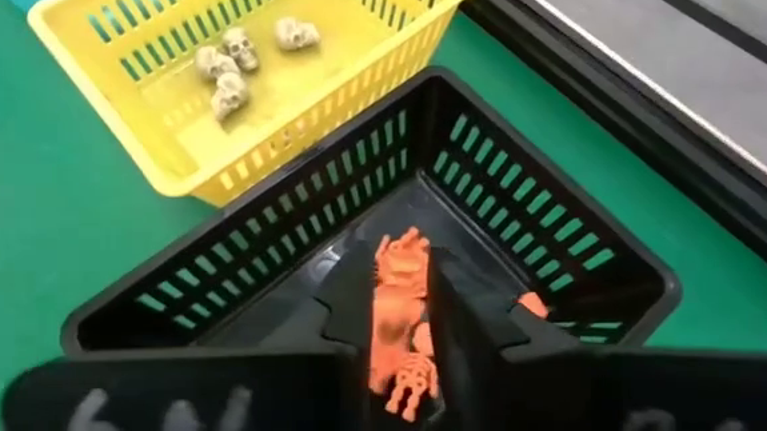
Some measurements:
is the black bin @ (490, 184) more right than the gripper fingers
Yes.

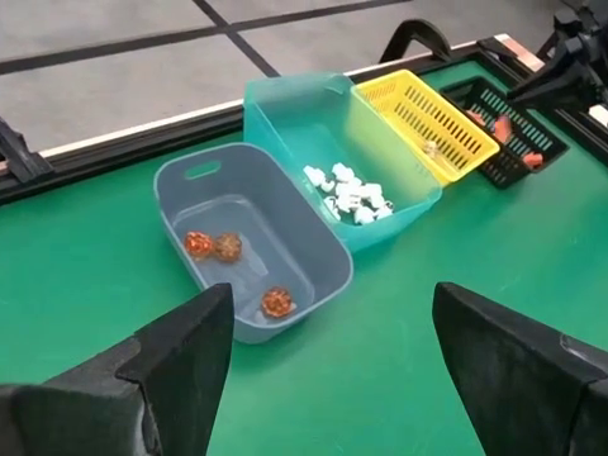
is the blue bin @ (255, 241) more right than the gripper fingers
No.

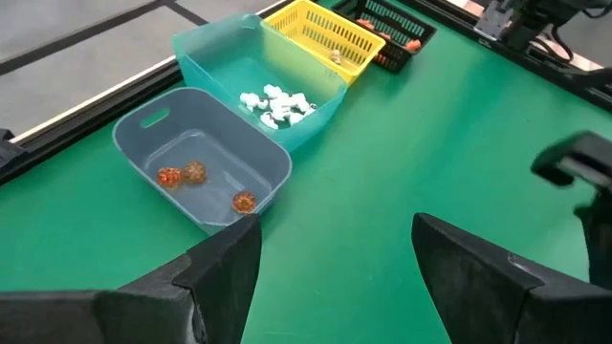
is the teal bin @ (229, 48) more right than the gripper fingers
No.

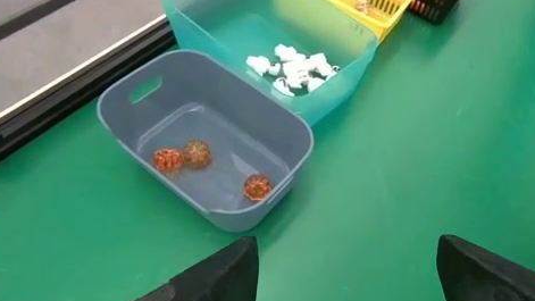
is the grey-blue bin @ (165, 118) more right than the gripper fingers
No.

